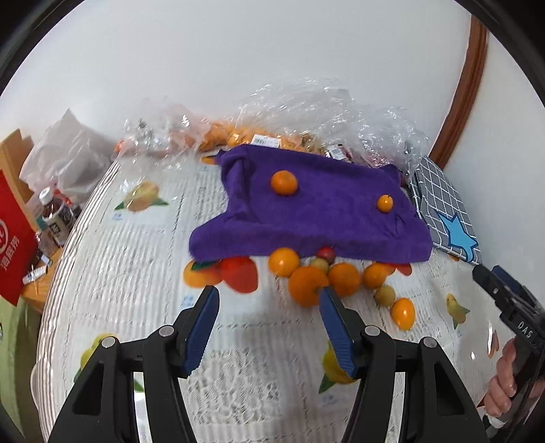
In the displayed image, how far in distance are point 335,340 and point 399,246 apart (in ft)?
0.81

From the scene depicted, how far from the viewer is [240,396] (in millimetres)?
144

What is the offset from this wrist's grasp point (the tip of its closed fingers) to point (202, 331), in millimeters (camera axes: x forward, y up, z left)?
(-50, -6, 29)

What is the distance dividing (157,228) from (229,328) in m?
0.16

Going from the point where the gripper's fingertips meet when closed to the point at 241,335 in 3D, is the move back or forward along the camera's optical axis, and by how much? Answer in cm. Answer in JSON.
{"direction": "forward", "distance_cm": 5.4}

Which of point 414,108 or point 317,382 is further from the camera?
point 414,108

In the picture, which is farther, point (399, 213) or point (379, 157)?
point (379, 157)

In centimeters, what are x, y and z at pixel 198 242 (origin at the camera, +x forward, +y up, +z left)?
(22.3, -0.7, 7.8)

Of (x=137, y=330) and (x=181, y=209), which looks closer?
(x=137, y=330)

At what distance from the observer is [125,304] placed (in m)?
0.18

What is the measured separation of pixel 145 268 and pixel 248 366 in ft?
0.51

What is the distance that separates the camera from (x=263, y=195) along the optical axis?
32.1 centimetres

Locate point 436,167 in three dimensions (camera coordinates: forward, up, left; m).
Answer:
(0.454, 0.206, -0.503)

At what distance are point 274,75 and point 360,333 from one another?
51.5cm

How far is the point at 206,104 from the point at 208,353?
1.617 feet

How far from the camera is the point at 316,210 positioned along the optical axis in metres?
0.32

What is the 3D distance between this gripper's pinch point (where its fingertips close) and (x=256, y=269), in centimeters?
10.8

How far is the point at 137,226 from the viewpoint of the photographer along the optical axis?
0.24 metres

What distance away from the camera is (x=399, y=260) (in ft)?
0.90

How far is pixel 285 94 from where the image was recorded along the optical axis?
386 millimetres

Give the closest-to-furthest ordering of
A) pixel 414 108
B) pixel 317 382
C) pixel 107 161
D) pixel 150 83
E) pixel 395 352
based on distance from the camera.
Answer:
pixel 395 352
pixel 317 382
pixel 150 83
pixel 107 161
pixel 414 108

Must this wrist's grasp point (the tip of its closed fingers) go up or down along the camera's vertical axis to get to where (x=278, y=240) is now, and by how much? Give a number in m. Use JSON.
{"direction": "up", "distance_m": 0.030}

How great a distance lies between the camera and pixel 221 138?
0.41 m

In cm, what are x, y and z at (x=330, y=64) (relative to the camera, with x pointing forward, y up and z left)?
(36.3, 41.7, -14.9)

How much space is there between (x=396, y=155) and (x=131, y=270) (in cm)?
55.3

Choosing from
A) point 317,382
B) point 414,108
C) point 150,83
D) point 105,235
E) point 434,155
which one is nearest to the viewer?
point 317,382

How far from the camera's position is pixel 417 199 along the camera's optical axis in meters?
0.38
